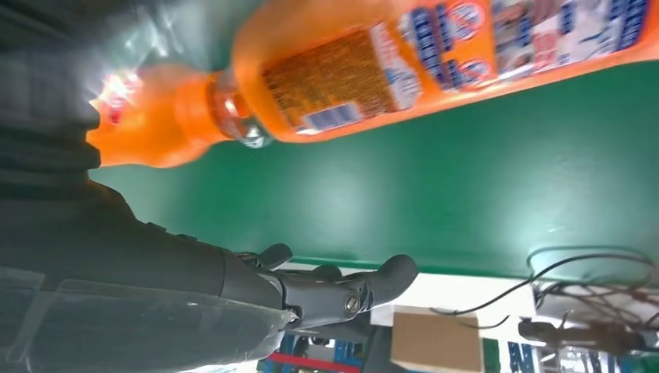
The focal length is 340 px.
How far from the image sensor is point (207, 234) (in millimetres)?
620

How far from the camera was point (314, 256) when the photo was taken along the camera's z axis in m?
0.64
